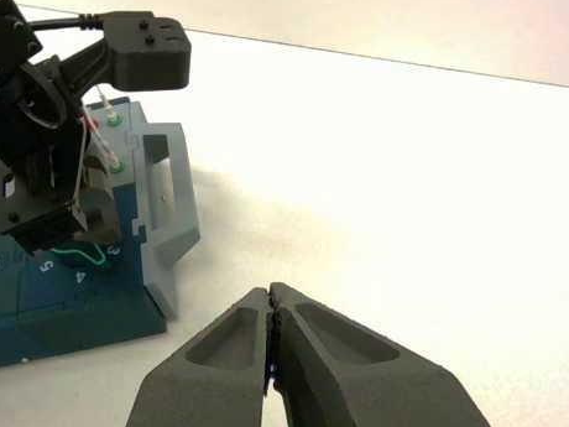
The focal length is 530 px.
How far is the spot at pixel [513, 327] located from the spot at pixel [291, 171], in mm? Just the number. 250
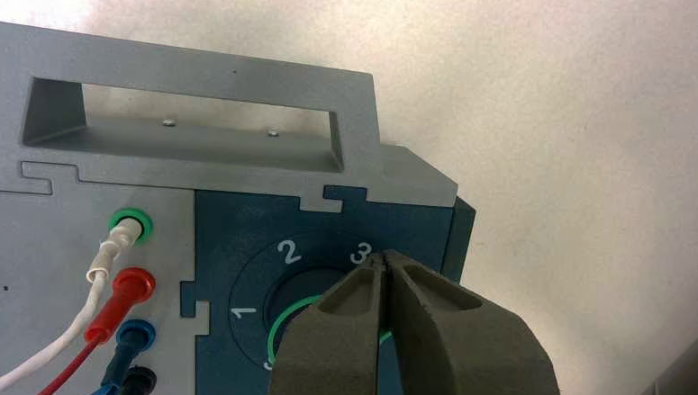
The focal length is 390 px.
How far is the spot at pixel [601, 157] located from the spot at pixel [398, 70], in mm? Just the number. 157
